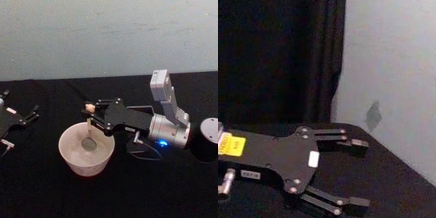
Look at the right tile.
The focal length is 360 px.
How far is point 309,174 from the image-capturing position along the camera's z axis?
32.2cm

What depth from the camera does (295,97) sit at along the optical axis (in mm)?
1005

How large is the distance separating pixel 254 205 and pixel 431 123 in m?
0.328

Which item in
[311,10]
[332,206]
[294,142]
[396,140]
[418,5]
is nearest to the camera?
[332,206]

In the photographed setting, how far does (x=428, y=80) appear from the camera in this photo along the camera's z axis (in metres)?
0.627

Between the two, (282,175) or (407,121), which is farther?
(407,121)

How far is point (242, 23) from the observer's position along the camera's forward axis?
2.904 feet

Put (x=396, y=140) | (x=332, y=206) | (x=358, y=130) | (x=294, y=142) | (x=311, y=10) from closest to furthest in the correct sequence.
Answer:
(x=332, y=206) → (x=294, y=142) → (x=396, y=140) → (x=358, y=130) → (x=311, y=10)

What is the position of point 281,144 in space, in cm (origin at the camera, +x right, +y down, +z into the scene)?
(-4.4, 3.5, 34.8)

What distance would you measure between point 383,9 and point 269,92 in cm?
37.6

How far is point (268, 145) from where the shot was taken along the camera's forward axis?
0.345 metres

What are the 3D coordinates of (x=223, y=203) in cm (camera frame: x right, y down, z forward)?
(-14.5, 13.3, 50.1)

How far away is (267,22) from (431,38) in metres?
0.452

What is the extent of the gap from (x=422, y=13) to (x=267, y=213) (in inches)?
16.93

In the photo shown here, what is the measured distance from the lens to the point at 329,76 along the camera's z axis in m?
0.976

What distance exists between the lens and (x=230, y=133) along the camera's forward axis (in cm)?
35.0

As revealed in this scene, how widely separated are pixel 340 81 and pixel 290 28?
19.1cm

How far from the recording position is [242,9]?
87.7 cm

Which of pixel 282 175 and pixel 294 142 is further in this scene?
pixel 294 142

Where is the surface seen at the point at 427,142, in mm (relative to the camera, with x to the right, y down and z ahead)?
(179, 61, 631)

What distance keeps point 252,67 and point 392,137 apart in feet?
1.355

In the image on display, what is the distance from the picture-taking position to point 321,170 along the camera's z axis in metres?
0.628

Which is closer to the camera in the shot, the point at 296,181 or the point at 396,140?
the point at 296,181
